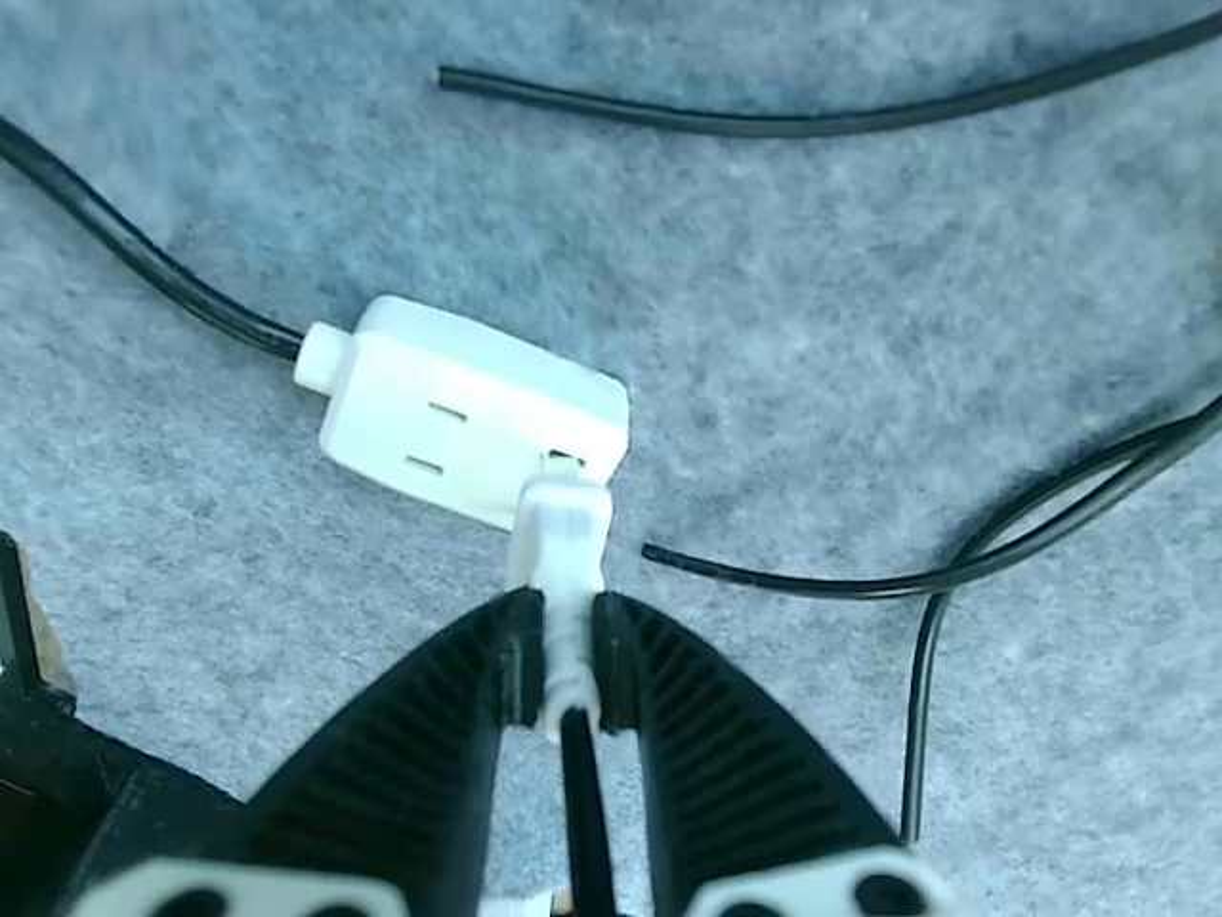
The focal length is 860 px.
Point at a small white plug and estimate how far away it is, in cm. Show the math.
Position in the image: (447, 409)
Opposite edges: (300, 351), (610, 475)
Apparent size = sqrt((610 - 300)^2 + (475 - 351)^2) = 334 px
Actual size: about 5.5 cm
Depth = focal length * actual size / apparent size = 860 * 5.5 / 334 = 14.2 cm
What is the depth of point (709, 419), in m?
0.161
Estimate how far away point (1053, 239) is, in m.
0.138
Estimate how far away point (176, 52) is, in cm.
12.7
